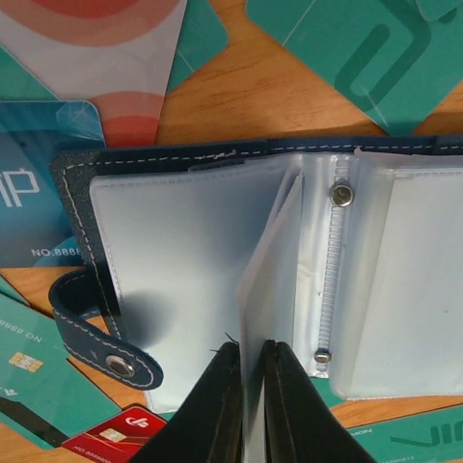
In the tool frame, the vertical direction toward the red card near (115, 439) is down.
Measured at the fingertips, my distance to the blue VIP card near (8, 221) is 3 inches.
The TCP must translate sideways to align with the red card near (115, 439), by 3 inches to the left.
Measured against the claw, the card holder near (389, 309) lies right.
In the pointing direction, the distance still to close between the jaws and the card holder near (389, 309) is 1 inch.
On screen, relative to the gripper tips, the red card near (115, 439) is lower.
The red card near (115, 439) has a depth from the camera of 7 inches.
